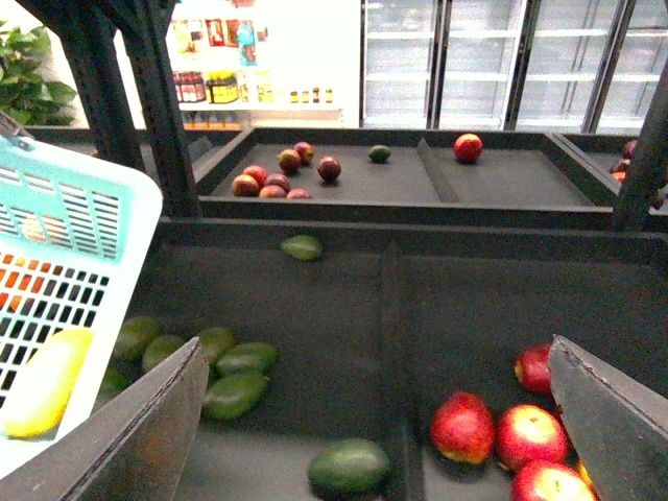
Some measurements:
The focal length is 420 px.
[request] Can you see the basket?
[reply] Yep
[request] Estimate the camera's range to the divider at (391, 346). A rough figure will do.
[reply] About 69cm
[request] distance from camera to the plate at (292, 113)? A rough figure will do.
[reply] No plate visible
[request] Need the farther of the spot at pixel (177, 110) and the dark green avocado at (349, 466) from the camera.
[reply] The spot at pixel (177, 110)
